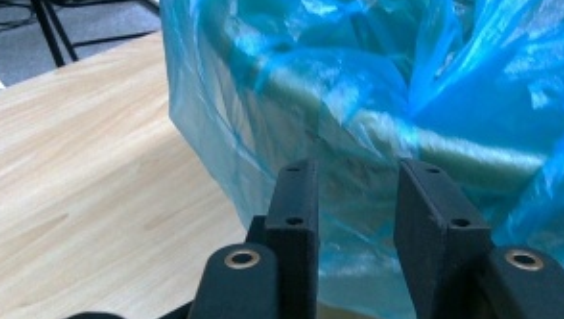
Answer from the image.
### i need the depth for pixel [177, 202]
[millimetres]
347 millimetres.

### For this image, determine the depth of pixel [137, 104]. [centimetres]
43.8 centimetres.

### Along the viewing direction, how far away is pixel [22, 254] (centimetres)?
31.3 centimetres.

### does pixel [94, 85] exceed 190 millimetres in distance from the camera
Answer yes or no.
Yes.

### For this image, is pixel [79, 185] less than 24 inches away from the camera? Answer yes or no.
Yes.

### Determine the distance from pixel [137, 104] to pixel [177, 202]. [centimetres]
14.2 centimetres.

